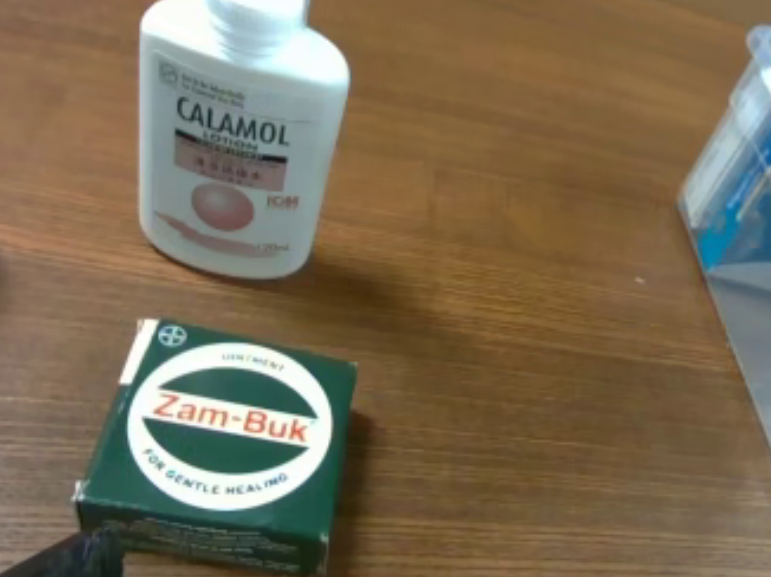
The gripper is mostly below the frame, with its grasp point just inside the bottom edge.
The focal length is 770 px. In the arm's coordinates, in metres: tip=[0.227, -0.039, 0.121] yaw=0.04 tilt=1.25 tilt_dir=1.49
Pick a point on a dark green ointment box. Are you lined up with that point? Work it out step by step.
Dark green ointment box: pixel (211, 481)
Spot straight below the gripper: below the image
Gap right in the image ≈ -0.042 m
Gap up in the image ≈ 0.066 m
Image right, in the arm's axes = (cos(yaw), sin(yaw)) = (cos(0.04), sin(0.04)) = (0.999, 0.040)
Image up, in the arm's axes = (-sin(yaw), cos(yaw)) = (-0.040, 0.999)
Move = gap right · image right + gap up · image up = -0.042 · (0.999, 0.040) + 0.066 · (-0.040, 0.999) = (-0.045, 0.064) m
Target = tip + move = (0.227, -0.039) + (-0.045, 0.064) = (0.182, 0.025) m
Distance to move = √((-0.045)² + 0.064²) = 0.078 m
Lined up (within 0.02 m)? 0.078 ≥ 0.02, so no
